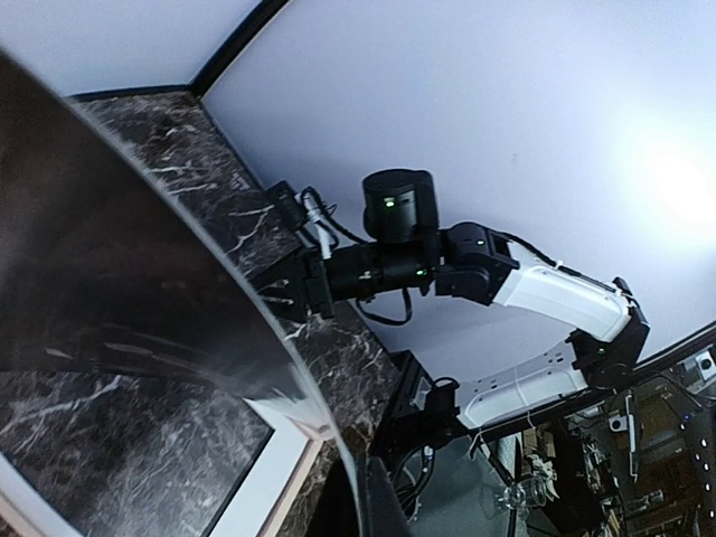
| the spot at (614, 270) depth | 0.59 meters. |
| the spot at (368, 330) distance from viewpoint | 0.74 meters. |
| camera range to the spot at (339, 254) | 0.40 meters. |
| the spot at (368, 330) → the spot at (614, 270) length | 0.49 meters. |
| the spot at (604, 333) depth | 0.39 meters. |
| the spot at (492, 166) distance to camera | 0.61 meters. |
